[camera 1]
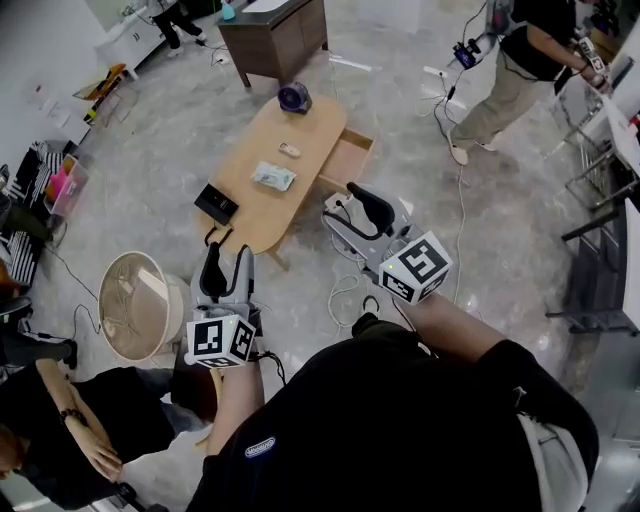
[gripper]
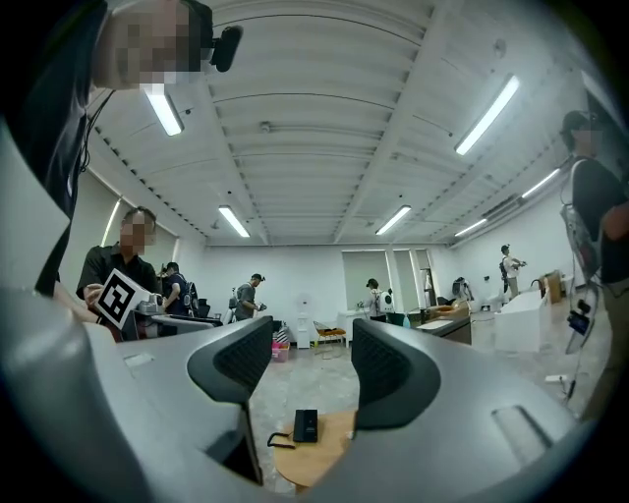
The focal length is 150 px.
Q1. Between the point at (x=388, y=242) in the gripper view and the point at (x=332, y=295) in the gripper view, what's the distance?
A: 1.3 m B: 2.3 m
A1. B

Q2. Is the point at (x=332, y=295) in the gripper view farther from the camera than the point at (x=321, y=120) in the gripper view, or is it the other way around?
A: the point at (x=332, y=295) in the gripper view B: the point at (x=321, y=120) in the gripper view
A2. A

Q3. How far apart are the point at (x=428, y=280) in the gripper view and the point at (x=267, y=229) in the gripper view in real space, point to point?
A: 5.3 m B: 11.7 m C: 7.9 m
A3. A

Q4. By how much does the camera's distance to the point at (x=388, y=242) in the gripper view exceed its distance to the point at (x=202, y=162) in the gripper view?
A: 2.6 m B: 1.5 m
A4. A

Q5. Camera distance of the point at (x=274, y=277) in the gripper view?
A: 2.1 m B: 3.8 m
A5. B

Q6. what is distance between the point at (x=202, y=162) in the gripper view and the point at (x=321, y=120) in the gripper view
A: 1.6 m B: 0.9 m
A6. A

